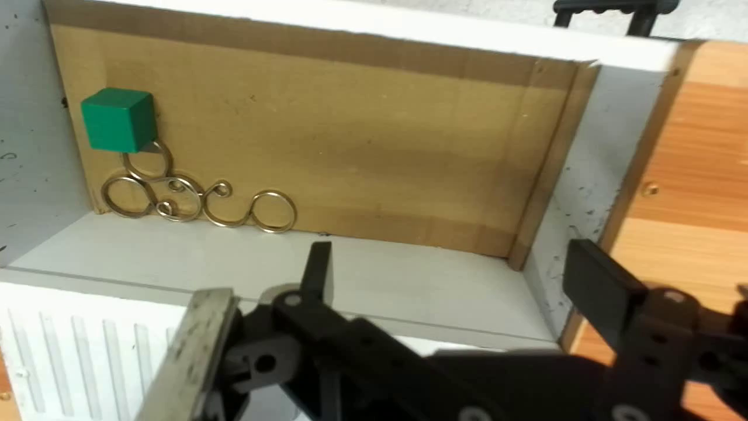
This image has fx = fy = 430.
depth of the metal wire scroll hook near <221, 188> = 30.9 centimetres.
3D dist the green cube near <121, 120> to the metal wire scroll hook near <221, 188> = 7.6 centimetres.
